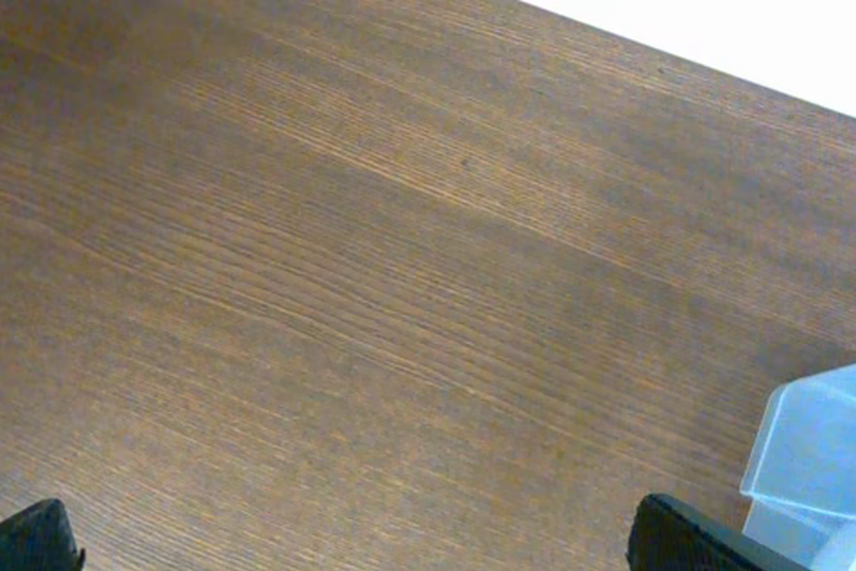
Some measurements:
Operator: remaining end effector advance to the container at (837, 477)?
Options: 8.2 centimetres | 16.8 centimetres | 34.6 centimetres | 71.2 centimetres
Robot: 16.8 centimetres
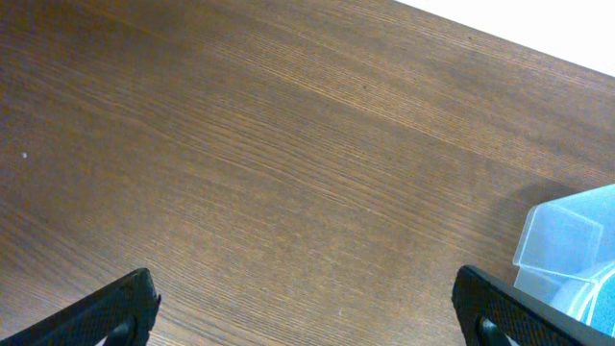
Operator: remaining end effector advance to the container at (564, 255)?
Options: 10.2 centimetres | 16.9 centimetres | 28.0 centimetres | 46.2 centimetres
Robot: 16.9 centimetres
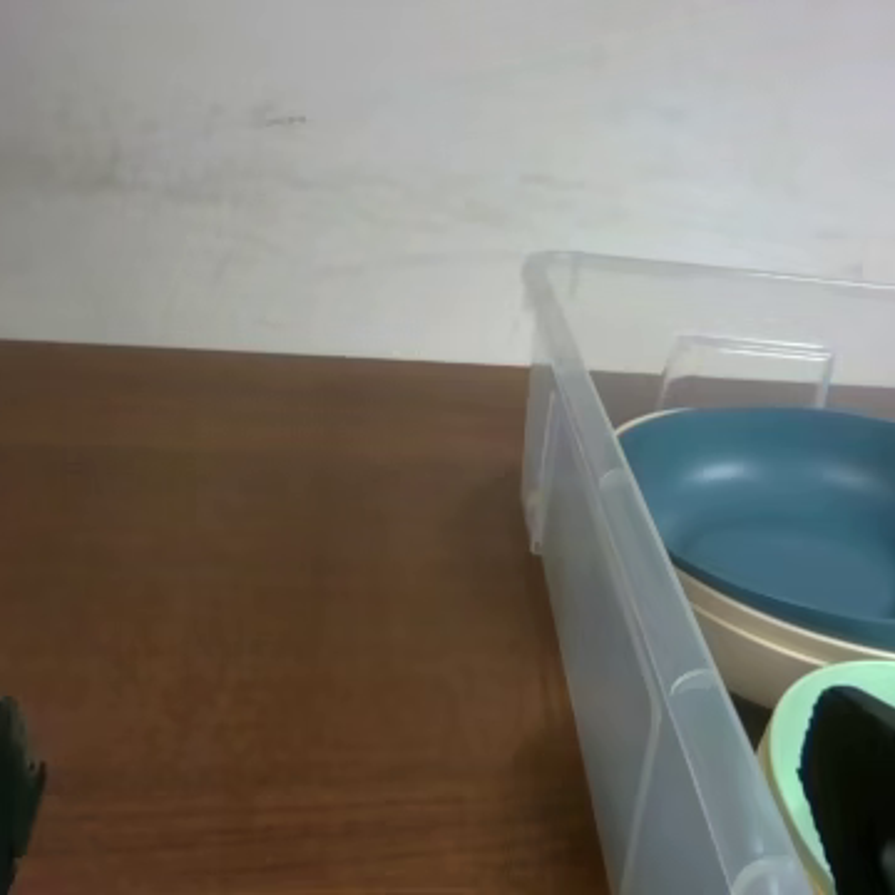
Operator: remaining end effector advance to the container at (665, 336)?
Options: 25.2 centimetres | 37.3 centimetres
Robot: 37.3 centimetres
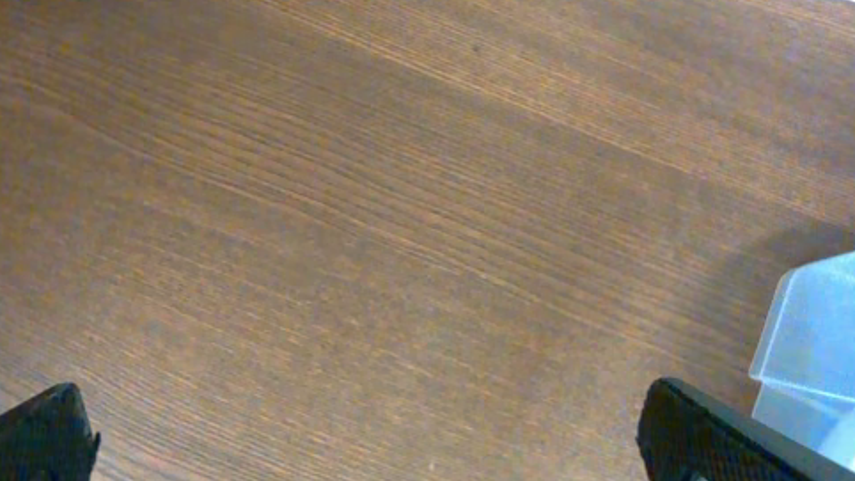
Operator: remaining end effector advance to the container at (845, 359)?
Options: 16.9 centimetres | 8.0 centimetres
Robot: 16.9 centimetres
